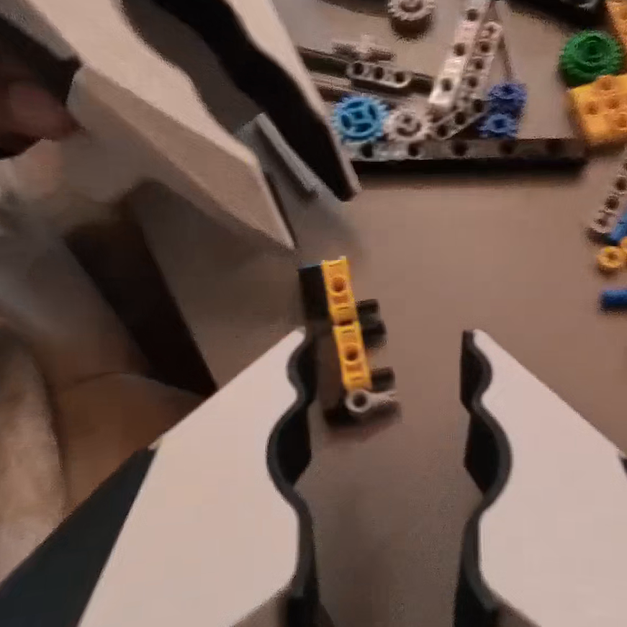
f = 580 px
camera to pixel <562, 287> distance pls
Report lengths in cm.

18.5 centimetres

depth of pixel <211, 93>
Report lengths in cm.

20.5 centimetres

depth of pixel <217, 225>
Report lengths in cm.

22.2 centimetres

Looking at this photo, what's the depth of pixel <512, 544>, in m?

0.070 metres

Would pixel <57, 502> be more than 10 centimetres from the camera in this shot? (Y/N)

Y

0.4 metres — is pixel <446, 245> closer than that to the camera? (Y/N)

Y

